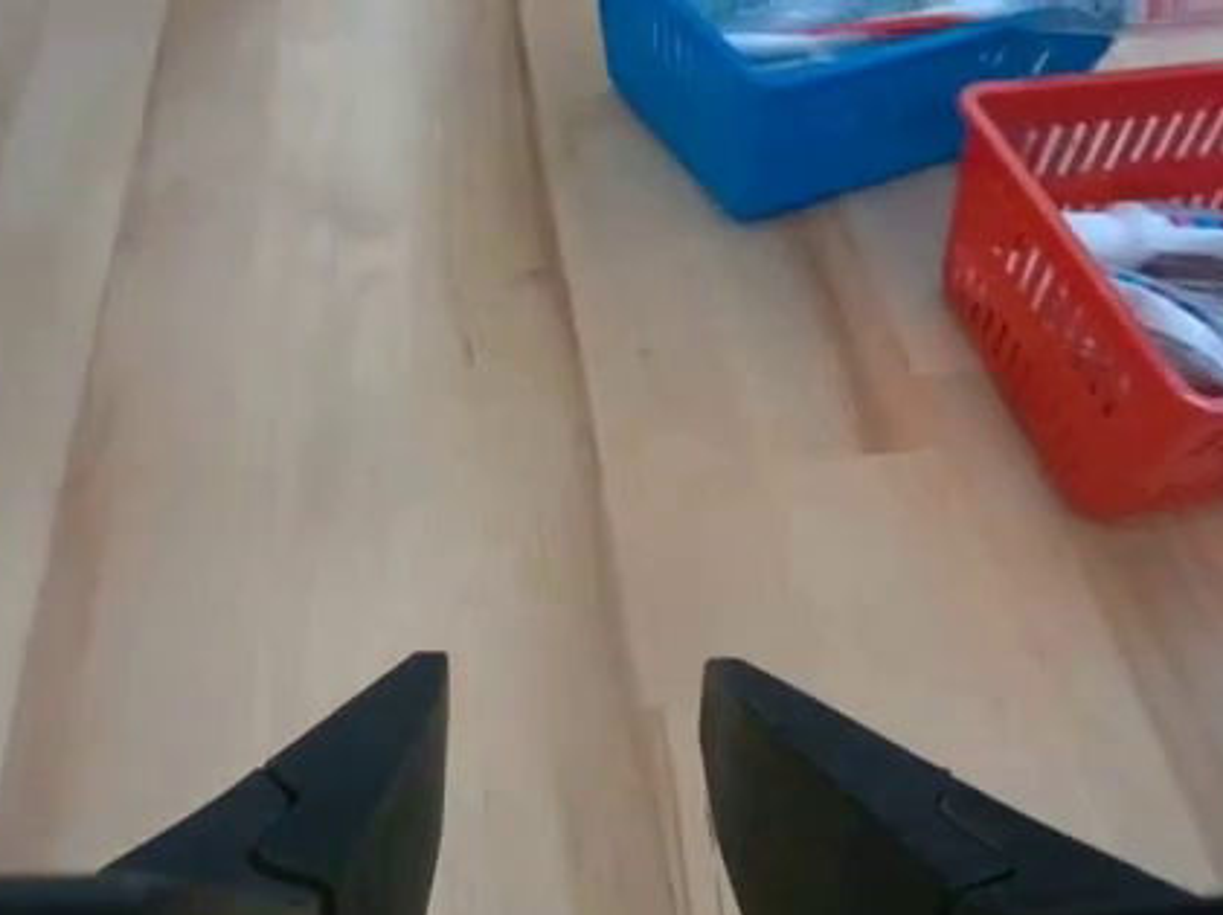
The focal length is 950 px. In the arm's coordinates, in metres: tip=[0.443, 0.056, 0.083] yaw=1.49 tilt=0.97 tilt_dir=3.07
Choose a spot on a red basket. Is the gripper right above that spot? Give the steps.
Red basket: pixel (1209, 277)
Where the gripper would land: (564, 899)
Error right in the picture ≈ 0.172 m
Error up in the picture ≈ 0.145 m
Picture right, in the arm's axes = (cos(yaw), sin(yaw)) = (cos(1.49), sin(1.49)) = (0.081, 0.997)
Picture up, in the arm's axes = (-sin(yaw), cos(yaw)) = (-0.997, 0.081)
Move = error right × picture right + error up × picture up = 0.172 × (0.081, 0.997) + 0.145 × (-0.997, 0.081) = (-0.131, 0.183) m
Target = tip + move = (0.443, 0.056) + (-0.131, 0.183) = (0.312, 0.239) m
Distance to move = √((-0.131)² + 0.183²) = 0.225 m
Lined up (within 0.02 m)? 0.225 ≥ 0.02, so no
